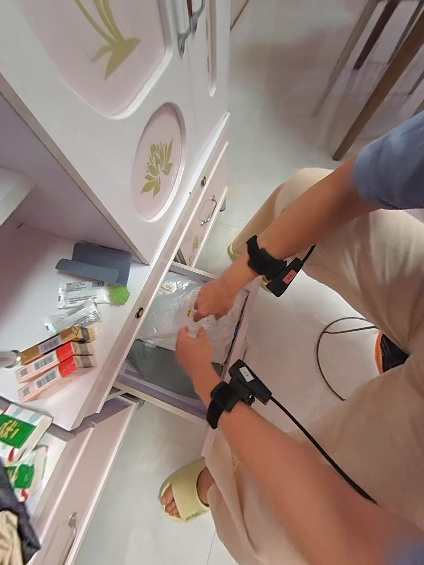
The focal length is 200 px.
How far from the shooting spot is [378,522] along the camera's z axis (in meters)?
0.16

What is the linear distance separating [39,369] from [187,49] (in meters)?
0.54

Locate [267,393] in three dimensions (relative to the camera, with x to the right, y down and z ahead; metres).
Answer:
(0.082, 0.163, 0.292)

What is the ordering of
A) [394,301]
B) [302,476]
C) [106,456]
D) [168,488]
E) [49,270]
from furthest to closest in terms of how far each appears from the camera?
[106,456] > [168,488] > [49,270] > [394,301] > [302,476]

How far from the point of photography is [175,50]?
29.4 centimetres

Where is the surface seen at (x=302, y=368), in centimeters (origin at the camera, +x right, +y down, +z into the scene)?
(30.4, 29.1, 66.8)

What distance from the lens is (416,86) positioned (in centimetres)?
115.7

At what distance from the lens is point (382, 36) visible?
1.18 m

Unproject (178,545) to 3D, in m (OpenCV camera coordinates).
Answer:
(-0.099, 0.764, 0.575)

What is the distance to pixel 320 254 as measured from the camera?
370 mm

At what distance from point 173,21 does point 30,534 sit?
721 millimetres

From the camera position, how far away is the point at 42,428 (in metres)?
0.29

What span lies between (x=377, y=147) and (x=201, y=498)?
2.558 ft

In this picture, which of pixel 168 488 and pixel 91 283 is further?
pixel 168 488

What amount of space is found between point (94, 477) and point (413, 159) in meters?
0.99

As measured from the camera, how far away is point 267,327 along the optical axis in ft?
2.38

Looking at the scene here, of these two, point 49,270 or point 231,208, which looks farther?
point 231,208

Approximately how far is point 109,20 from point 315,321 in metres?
0.84

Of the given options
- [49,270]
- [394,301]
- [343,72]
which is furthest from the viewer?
[343,72]

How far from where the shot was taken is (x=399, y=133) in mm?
200

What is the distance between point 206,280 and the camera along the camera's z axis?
0.62m

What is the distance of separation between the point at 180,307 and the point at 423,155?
510 mm
